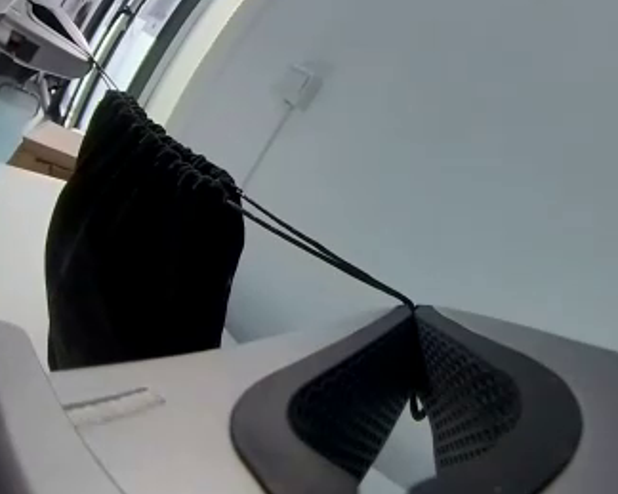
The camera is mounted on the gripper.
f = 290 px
Input: Quick one: depth of the spot at 340,216? Roughly is fine. Reply in plain English.
Output: The camera is 60 centimeters from the spot at 340,216.
Input: Looking at this photo, what's the depth of the spot at 599,44? Roughly is fine. Reply in plain English.
Output: Maybe 28 centimeters.
Input: Give the depth of the spot at 258,327 relative to the camera. Roughly is fine. Reply in plain English.
Output: Maybe 71 centimeters.
Input: Given 30 centimeters, is the spot at 464,117 nearer the camera than that?
Output: nope
